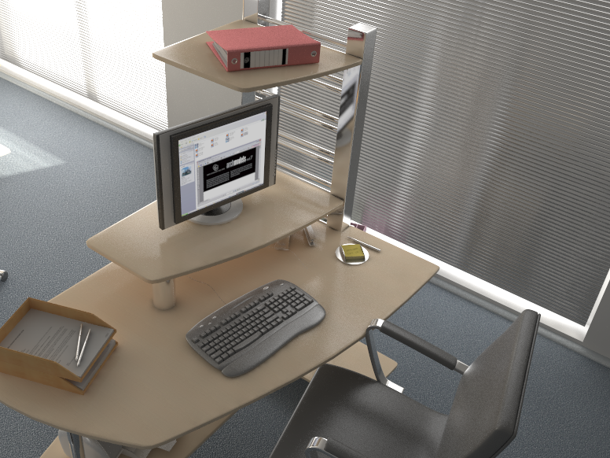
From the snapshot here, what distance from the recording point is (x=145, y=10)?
4.30 meters

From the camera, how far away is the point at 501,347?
206 centimetres

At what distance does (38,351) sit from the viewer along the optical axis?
83.0 inches

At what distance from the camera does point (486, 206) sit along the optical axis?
3484 mm

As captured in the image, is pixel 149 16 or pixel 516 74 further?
pixel 149 16

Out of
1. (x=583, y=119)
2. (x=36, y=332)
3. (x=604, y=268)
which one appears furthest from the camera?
(x=604, y=268)

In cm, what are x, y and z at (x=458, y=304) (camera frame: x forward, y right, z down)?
(365, 80, 40)

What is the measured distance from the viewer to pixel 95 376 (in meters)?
2.13

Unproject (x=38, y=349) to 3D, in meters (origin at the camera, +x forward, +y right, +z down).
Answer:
(2.12, -0.82, 0.37)

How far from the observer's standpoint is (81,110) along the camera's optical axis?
199 inches

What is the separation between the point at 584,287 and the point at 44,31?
401cm

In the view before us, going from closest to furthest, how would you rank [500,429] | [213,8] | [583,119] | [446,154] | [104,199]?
1. [500,429]
2. [583,119]
3. [446,154]
4. [213,8]
5. [104,199]

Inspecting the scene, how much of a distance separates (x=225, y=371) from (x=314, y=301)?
0.45 meters

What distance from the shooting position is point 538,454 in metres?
2.92

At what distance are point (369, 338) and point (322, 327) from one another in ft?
0.54

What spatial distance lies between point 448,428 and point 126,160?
317cm

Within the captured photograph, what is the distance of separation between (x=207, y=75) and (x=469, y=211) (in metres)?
1.80

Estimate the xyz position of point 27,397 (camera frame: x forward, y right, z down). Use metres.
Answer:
(2.06, -0.83, 0.50)

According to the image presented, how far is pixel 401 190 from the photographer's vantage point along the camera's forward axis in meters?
3.75

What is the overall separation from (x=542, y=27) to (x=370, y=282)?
1320 millimetres

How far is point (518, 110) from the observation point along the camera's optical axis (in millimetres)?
3160

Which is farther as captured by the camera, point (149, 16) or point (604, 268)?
point (149, 16)

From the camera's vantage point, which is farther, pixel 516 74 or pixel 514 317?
pixel 514 317
